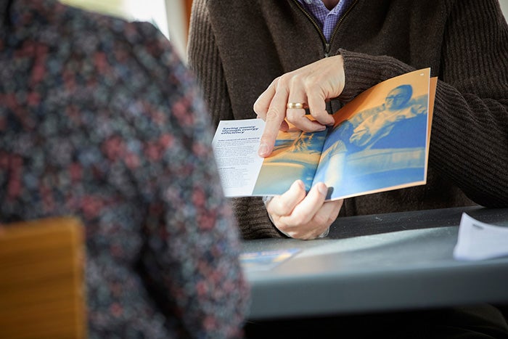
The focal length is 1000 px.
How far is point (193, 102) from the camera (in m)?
0.86
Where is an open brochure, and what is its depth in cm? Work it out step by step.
Position in the image: (339, 149)
Endpoints: (219, 173), (430, 125)
Size in the image = sqrt((430 - 219)^2 + (173 - 125)^2) = 216 px
Actual size: about 27.0 cm
Depth = focal length * actual size / size in the image = 1000 * 27.0 / 216 = 125.0 cm
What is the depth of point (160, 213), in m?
0.85
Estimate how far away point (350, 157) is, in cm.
122.2
